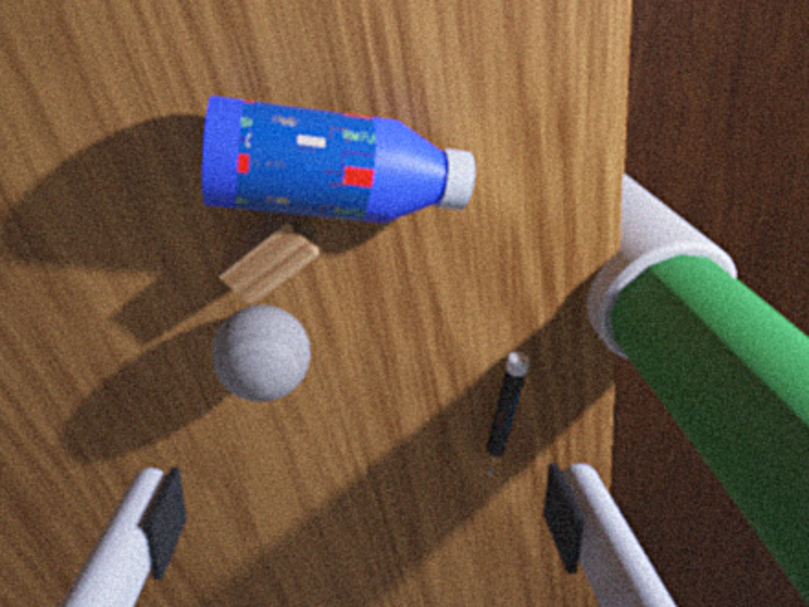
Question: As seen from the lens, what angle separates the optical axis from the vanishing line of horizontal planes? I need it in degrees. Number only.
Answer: 56

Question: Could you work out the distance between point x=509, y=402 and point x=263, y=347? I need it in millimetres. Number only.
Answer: 186

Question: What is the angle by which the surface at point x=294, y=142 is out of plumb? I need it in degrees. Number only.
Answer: 50

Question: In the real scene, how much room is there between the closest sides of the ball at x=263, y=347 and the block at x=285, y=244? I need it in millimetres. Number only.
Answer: 7

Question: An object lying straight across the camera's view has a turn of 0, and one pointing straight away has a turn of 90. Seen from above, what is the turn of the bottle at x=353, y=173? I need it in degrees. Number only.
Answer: 11

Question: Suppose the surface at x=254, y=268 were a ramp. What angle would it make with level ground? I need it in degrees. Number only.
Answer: 0

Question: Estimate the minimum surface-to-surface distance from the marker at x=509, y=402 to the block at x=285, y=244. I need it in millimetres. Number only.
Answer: 161

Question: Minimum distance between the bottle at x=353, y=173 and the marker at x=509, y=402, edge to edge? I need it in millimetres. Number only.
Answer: 131

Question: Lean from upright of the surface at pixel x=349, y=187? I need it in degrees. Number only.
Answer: 88

